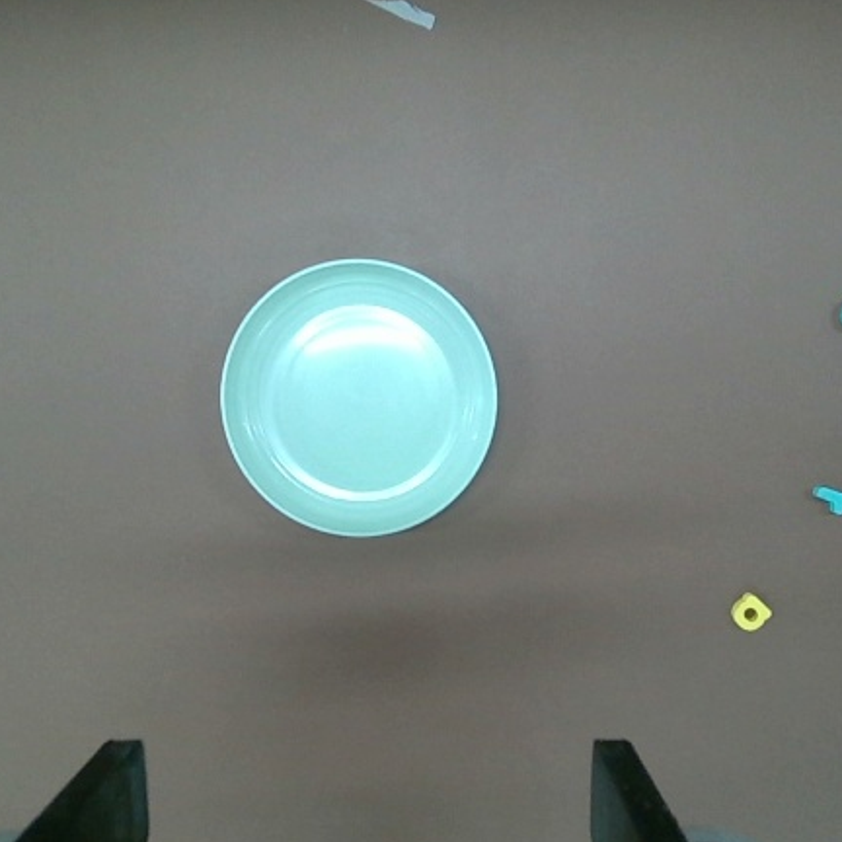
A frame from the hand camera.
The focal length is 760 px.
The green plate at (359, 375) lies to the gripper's left.
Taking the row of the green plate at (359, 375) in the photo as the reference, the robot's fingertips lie below it.
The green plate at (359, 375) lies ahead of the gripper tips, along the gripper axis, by 0.40 m.
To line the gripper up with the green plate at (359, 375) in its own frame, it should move 0.03 m to the left and 0.10 m up.
